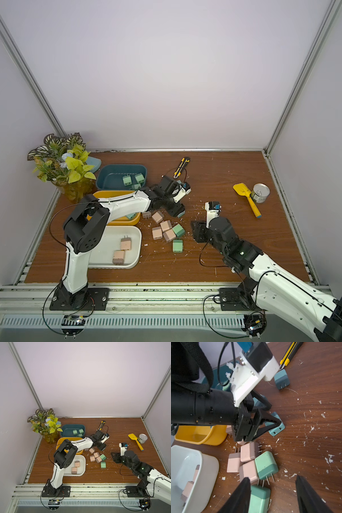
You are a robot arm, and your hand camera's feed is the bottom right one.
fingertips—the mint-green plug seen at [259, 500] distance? 5.1 inches.
